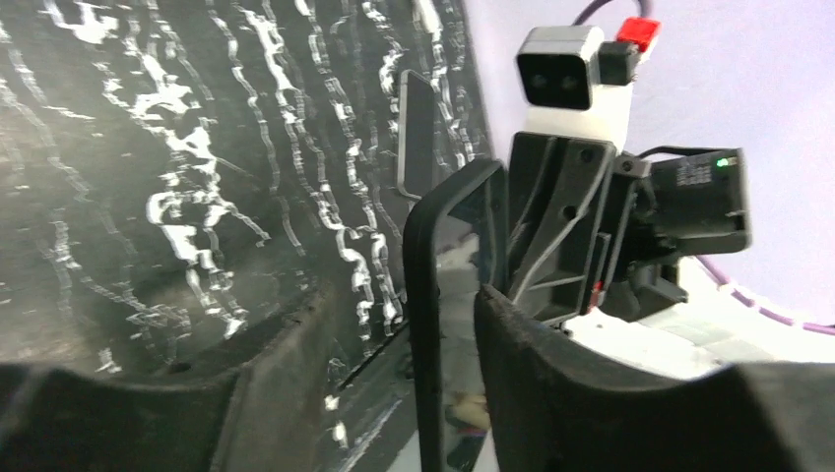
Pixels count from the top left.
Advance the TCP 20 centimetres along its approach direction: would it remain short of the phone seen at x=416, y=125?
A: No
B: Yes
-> B: Yes
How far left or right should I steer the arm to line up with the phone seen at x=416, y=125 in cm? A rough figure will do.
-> 1 centimetre right
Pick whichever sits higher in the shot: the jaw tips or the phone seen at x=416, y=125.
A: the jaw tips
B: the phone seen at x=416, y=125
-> B: the phone seen at x=416, y=125
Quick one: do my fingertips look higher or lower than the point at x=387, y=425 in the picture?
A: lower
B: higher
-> B: higher
